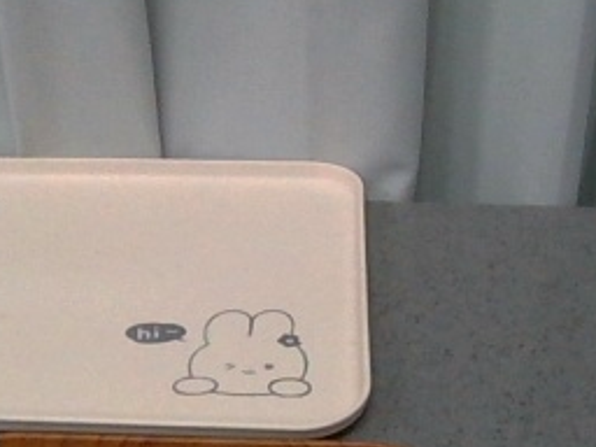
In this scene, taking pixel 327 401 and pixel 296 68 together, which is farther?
pixel 296 68

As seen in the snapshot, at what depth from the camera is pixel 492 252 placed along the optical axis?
0.582 m

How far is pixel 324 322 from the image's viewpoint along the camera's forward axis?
513mm

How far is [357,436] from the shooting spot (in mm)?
439

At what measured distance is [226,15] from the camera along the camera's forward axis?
595 millimetres

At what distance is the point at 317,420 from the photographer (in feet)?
1.433

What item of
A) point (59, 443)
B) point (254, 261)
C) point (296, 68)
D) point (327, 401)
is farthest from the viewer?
point (296, 68)

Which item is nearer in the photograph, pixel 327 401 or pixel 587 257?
pixel 327 401

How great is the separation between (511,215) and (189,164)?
0.729 feet

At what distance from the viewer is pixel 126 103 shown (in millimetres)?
625

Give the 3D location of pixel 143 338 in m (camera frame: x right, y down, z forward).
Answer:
(-0.084, 0.063, 0.502)

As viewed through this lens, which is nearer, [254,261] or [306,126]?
[254,261]

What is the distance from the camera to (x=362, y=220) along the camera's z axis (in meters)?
0.589

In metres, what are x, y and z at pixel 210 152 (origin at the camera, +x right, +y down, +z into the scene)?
(-0.061, -0.050, 0.652)

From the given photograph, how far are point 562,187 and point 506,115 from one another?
6.5 centimetres

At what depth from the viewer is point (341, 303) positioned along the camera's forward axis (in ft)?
1.731

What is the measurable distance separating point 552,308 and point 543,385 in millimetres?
72

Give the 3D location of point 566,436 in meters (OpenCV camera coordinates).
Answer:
(0.127, 0.101, 0.438)

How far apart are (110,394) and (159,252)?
13.0cm

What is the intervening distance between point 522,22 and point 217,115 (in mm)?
209

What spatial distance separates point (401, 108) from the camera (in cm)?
61.6

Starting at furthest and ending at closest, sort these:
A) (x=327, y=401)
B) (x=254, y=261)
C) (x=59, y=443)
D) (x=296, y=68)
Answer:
(x=296, y=68)
(x=254, y=261)
(x=327, y=401)
(x=59, y=443)

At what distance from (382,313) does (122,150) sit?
9.11 inches
